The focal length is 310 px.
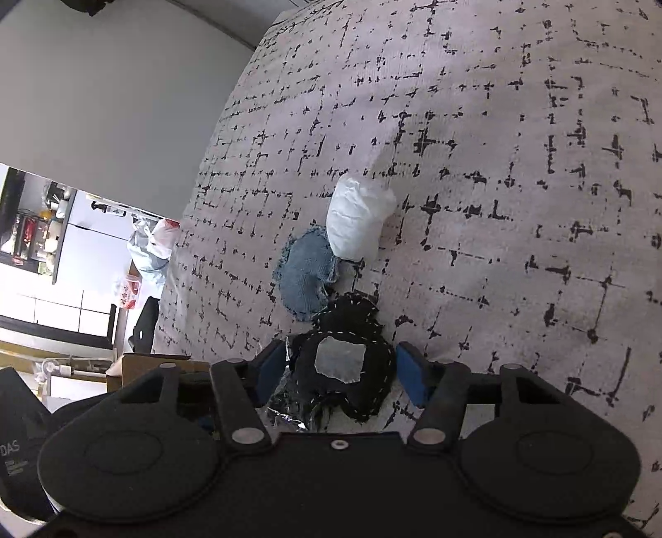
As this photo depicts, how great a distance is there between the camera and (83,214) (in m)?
1.65

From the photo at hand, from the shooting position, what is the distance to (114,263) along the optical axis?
1.95 meters

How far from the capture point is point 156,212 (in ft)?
3.70

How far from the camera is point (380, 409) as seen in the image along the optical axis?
145mm

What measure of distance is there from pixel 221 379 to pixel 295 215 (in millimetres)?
179

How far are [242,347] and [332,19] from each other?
1.173 feet

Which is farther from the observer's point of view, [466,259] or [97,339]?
[97,339]

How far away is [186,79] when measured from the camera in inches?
39.95

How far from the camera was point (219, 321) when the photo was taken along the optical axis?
293mm

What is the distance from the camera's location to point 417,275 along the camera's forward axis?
0.16 m

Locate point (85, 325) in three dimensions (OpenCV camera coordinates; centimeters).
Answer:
(-242.2, 49.5, 217.8)

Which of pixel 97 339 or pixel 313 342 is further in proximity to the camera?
pixel 97 339

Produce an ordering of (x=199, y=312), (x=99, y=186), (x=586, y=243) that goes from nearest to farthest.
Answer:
(x=586, y=243) < (x=199, y=312) < (x=99, y=186)

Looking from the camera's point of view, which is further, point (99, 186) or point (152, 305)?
point (152, 305)

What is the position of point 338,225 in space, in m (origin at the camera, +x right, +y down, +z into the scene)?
(-0.001, -0.027, 0.174)

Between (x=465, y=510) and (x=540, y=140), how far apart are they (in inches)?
6.16

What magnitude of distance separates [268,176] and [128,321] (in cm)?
251.4

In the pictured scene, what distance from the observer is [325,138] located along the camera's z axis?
0.23 meters

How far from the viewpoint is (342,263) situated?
197 millimetres

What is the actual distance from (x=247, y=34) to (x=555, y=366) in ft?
5.10

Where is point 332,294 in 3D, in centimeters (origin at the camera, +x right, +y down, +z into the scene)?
(-0.5, 1.3, 19.6)

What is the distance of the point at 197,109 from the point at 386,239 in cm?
132.4

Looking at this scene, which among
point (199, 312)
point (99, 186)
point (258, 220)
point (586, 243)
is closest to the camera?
point (586, 243)
